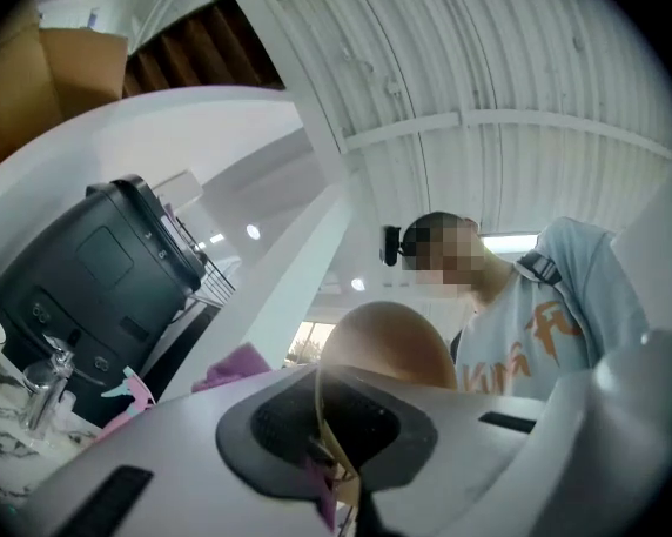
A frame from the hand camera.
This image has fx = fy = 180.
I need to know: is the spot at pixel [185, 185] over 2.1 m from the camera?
No
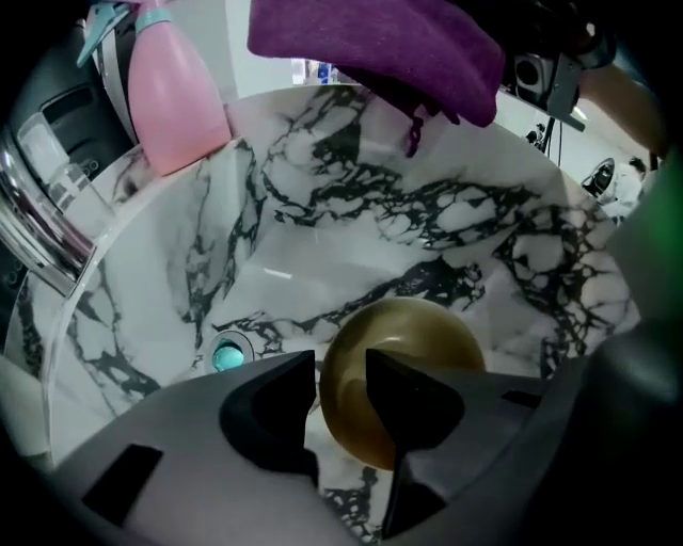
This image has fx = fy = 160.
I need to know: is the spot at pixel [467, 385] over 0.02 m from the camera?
Yes
